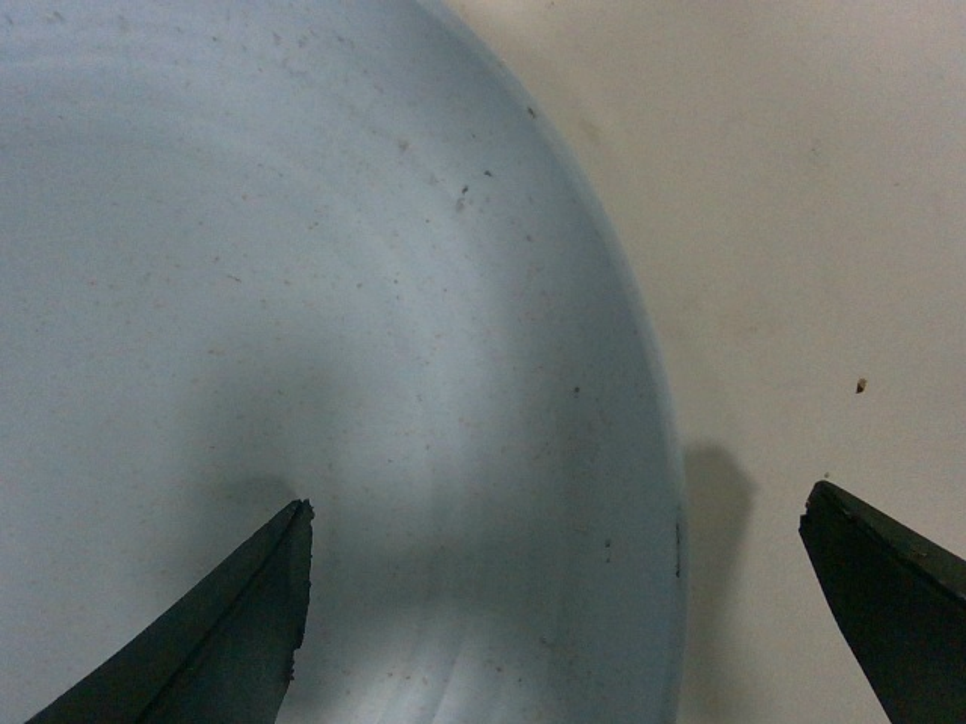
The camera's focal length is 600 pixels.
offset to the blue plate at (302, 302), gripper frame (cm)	left by 4.2, up by 2.5, forward by 2.7
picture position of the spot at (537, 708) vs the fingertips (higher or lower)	lower
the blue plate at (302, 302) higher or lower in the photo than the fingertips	higher
